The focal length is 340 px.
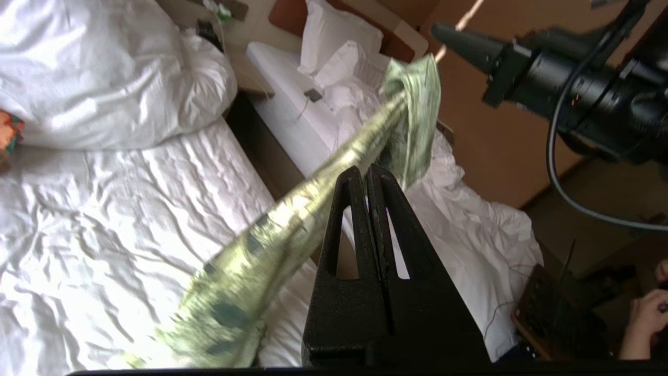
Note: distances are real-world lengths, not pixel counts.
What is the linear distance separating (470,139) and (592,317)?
1563mm

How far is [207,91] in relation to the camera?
3.436 ft

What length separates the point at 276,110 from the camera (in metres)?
1.788

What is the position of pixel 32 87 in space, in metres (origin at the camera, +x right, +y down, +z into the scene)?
(-0.595, -0.207, 0.666)

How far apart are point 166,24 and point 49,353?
846 millimetres

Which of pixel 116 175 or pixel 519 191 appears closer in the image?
pixel 116 175

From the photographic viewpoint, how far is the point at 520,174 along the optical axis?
90.41 inches

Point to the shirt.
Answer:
(250,272)

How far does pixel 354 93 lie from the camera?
174.3 cm

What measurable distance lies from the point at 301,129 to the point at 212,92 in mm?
654

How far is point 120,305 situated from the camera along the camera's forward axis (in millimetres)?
607

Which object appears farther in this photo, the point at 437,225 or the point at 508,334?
the point at 437,225

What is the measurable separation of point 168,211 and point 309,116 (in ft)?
3.260

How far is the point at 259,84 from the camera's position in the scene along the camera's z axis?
173.4cm

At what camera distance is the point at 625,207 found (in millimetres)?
2630

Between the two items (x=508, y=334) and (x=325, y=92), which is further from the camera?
(x=325, y=92)

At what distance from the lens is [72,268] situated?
23.83 inches

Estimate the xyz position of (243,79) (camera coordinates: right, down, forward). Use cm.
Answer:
(-44.1, -56.2, 167.7)
